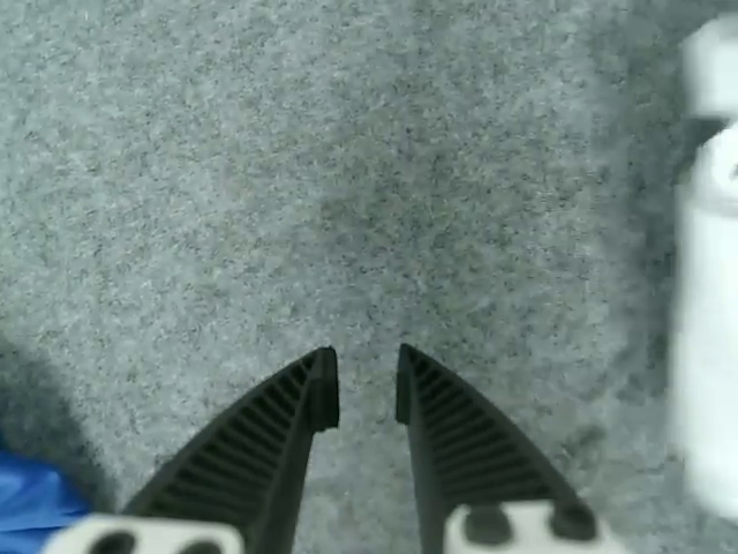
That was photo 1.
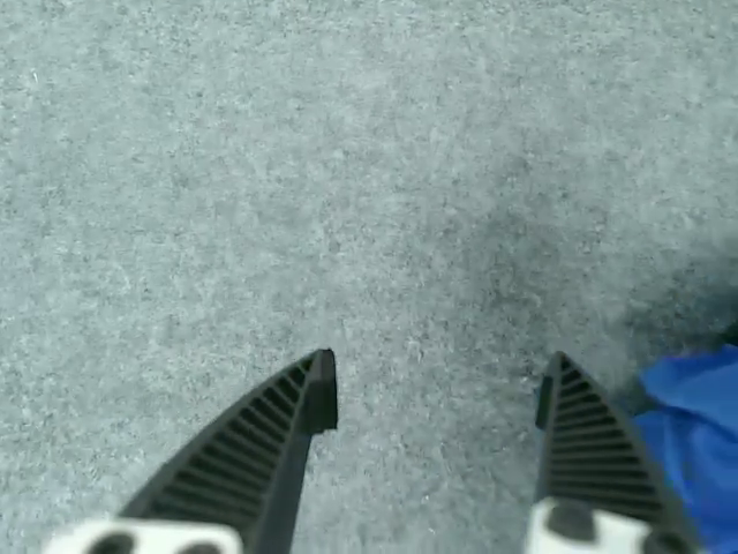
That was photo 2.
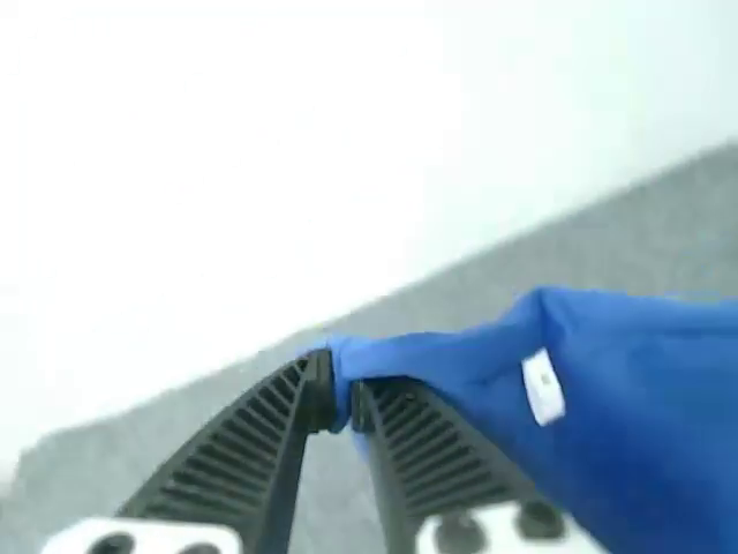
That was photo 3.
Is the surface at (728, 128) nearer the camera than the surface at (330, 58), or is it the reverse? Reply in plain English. Comparing the surface at (728, 128) and the surface at (330, 58), the smaller distance from the camera belongs to the surface at (330, 58).
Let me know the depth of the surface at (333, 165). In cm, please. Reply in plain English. The camera depth at the surface at (333, 165) is 52.5 cm.
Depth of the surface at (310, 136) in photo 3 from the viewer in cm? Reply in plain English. The estimated depth of the surface at (310, 136) in photo 3 from the camera is 50.3 cm.
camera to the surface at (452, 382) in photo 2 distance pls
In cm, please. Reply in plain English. Seen from the camera, the surface at (452, 382) in photo 2 lies at a depth of 31.3 cm.
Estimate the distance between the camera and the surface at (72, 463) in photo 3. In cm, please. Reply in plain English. By my estimate, the surface at (72, 463) in photo 3 is 59.5 cm from the camera.
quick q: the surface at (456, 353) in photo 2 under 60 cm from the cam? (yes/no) Yes
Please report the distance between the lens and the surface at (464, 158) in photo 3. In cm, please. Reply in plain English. By my estimate, the surface at (464, 158) in photo 3 is 55.1 cm from the camera.
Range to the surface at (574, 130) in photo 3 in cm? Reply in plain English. The photo places the surface at (574, 130) in photo 3 at a depth of 55.8 cm.
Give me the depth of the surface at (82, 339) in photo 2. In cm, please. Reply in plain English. The z-distance from the camera to the surface at (82, 339) in photo 2 is 32.5 cm.
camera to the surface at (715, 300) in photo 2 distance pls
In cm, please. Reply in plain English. The distance between the lens and the surface at (715, 300) in photo 2 is 31.9 cm.
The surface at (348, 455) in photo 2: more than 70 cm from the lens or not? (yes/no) No
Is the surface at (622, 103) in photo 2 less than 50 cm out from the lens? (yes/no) Yes
